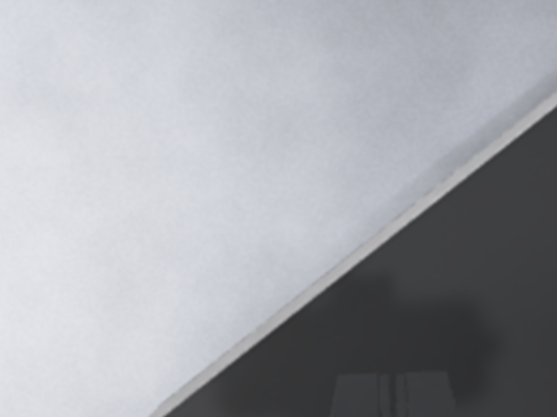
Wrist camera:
the depth at the phone near (543, 299)? In centimeters, please.
Answer:
18.6 cm
Work out how far the point at (375, 76) is from the camera's viewpoint. In centimeters, please.
Answer:
19.4 cm
At what distance from the camera does the point at (446, 13) appear? In centimeters, please.
Answer:
19.2 cm
How far does the point at (226, 265) lie from the point of view of this shot? In centimeters, please.
Answer:
19.8 cm
How far is the phone near (543, 299) away from the point at (446, 13)? In centimeters, please.
Answer:
6.7 cm
